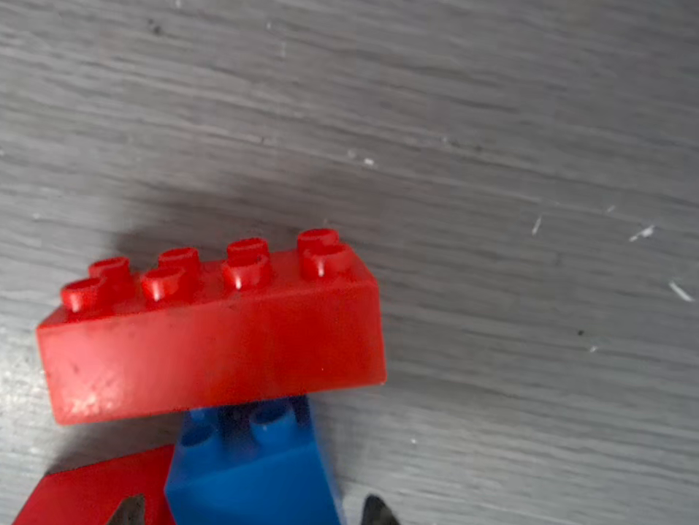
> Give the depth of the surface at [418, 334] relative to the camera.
Roughly 12.8 cm.
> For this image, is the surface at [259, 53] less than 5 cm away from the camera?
no
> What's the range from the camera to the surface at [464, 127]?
The surface at [464, 127] sits about 11.9 cm away.
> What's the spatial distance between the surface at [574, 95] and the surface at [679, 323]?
Around 6.0 cm, point to point.
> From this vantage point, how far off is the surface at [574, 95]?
12.2 cm or so.
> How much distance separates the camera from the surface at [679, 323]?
13.9 cm, roughly.
